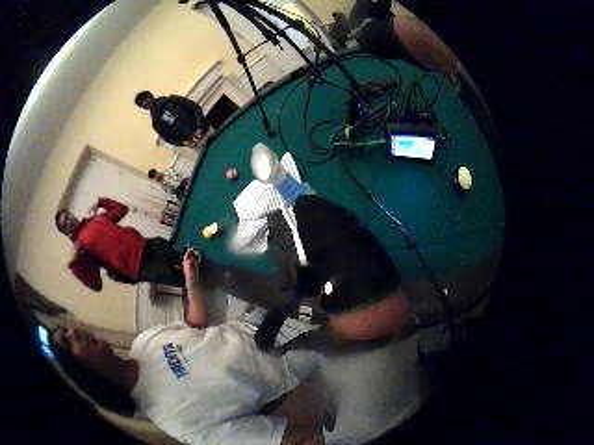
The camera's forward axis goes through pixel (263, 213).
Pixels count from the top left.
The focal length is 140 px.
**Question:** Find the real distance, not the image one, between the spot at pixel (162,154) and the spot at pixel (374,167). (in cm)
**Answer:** 317.0 centimetres

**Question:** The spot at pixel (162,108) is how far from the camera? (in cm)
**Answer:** 106.6 centimetres

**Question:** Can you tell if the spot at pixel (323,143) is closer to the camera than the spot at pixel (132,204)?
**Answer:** yes

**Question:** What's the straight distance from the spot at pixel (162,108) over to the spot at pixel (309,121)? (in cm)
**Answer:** 152.7 centimetres

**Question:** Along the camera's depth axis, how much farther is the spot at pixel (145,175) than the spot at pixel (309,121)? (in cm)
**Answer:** 180.7 centimetres

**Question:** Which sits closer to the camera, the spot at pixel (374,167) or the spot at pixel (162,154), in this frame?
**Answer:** the spot at pixel (374,167)

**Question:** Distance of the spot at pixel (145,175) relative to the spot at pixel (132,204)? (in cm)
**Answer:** 66.0 centimetres

